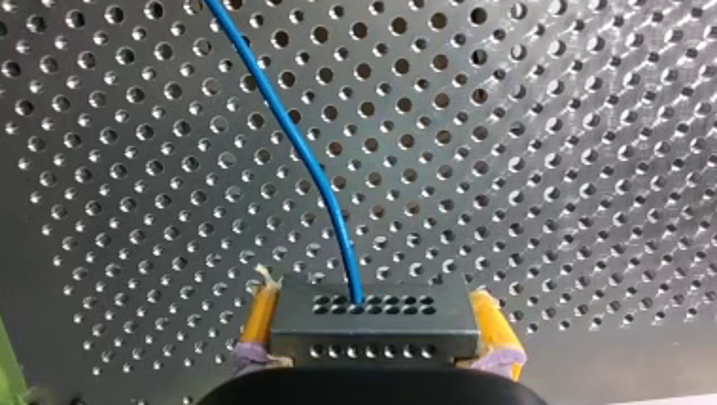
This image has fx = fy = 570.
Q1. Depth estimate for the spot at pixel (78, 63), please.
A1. 29.9 centimetres

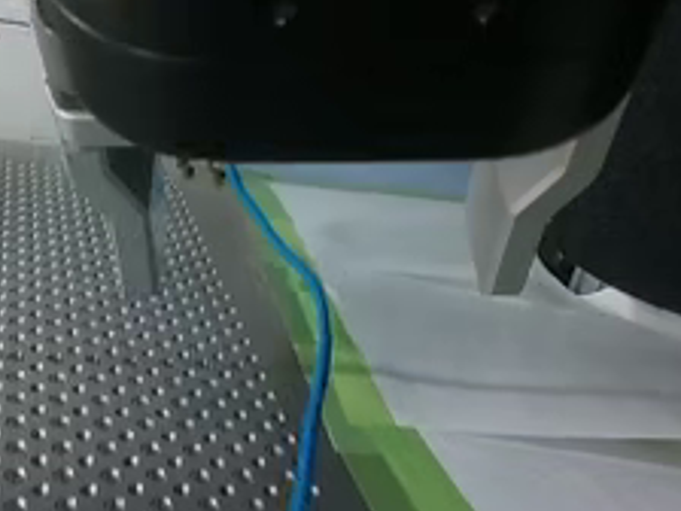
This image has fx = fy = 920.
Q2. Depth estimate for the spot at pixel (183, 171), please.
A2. 83.0 centimetres

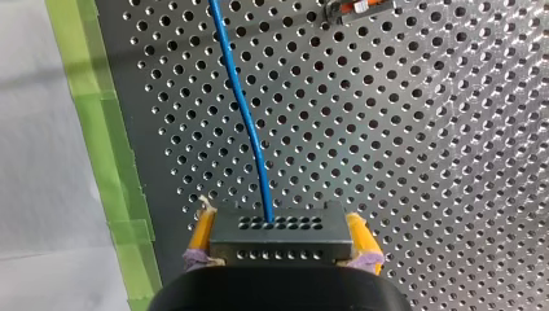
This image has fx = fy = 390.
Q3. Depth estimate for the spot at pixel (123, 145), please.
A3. 36.3 centimetres

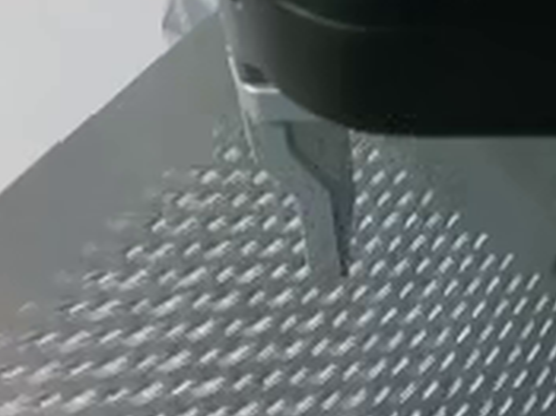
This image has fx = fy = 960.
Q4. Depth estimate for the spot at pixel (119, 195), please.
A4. 49.8 centimetres

